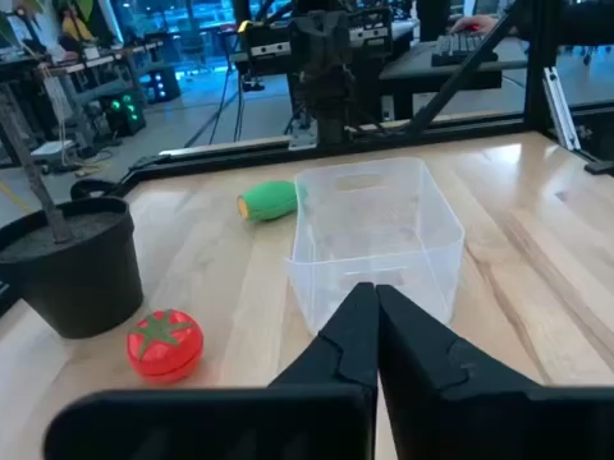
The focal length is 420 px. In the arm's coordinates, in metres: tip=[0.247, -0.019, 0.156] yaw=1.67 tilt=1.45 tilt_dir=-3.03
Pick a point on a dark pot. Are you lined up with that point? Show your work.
Dark pot: pixel (63, 267)
Going straight down, the gripper lands: below the image
Offset right in the image ~ -0.245 m
Offset up in the image ~ 0.191 m
Image right, in the arm's axes = (cos(yaw), sin(yaw)) = (cos(1.67), sin(1.67)) = (-0.099, 0.995)
Image up, in the arm's axes = (-sin(yaw), cos(yaw)) = (-0.995, -0.099)
Move = offset right * image right + offset up * image up = -0.245 * (-0.099, 0.995) + 0.191 * (-0.995, -0.099) = (-0.166, -0.263) m
Goal = tip + move = (0.247, -0.019) + (-0.166, -0.263) = (0.081, -0.282) m
Length of the move = sqrt((-0.166)**2 + (-0.263)**2) = 0.311 m
Lined up (within 0.02 m)? 0.311 >= 0.02, so no
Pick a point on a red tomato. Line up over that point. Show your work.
Red tomato: pixel (164, 345)
Going straight down, the gripper lands: below the image
Offset right in the image ~ -0.156 m
Offset up in the image ~ 0.142 m
Image right, in the arm's axes = (cos(yaw), sin(yaw)) = (cos(1.67), sin(1.67)) = (-0.099, 0.995)
Image up, in the arm's axes = (-sin(yaw), cos(yaw)) = (-0.995, -0.099)
Move = offset right * image right + offset up * image up = -0.156 * (-0.099, 0.995) + 0.142 * (-0.995, -0.099) = (-0.126, -0.169) m
Goal = tip + move = (0.247, -0.019) + (-0.126, -0.169) = (0.121, -0.188) m
Length of the move = sqrt((-0.126)**2 + (-0.169)**2) = 0.211 m
Already lined up (within 0.02 m)? 0.211 >= 0.02, so no
